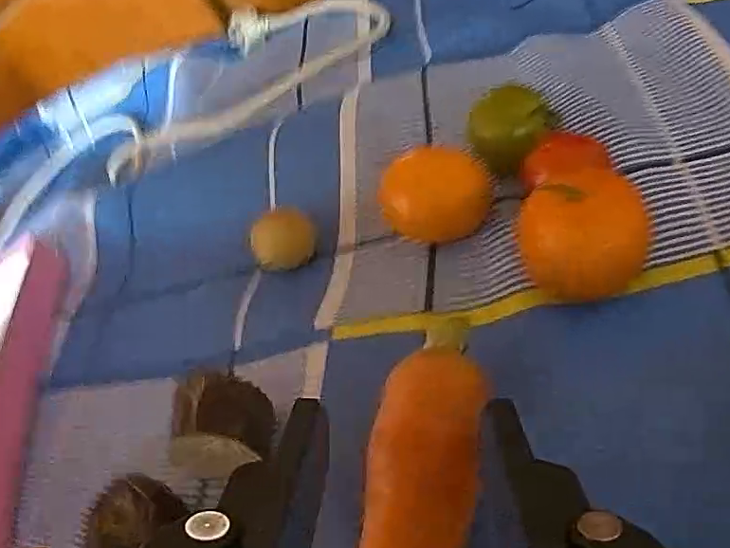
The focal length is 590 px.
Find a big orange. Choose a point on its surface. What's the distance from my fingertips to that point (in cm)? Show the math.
Where the fingertips would meet: at (407, 419), depth ≈ 12.9 cm
Big orange: at (585, 228), depth ≈ 14.9 cm
Ahead = object depth − fingertip depth = 14.9 − 12.9 = 2.0 cm
Right of the fingertips ≈ 4.7 cm
Down from the fingertips ≈ -4.5 cm
Straight-line distance = √(ahead² + right² + down²) = √(2.0² + 4.7² + (-4.5)²) = 6.8 cm
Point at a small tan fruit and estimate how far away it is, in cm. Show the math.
Position in the image: (284, 232)
Edge pixels: (250, 238), (315, 238)
Span in the image = 315 − 250 = 65 px
True span ≈ 2.7 cm
Distance from the camera = focal length × true span ÷ span in the image = 590 × 2.7 ÷ 65 = 24.5 cm
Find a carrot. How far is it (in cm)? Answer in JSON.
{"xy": [422, 450], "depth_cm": 11.1}
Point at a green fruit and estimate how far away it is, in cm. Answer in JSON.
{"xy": [506, 120], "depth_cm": 20.2}
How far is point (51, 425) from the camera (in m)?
0.23
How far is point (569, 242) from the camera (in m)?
0.15
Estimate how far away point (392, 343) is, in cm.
18.5
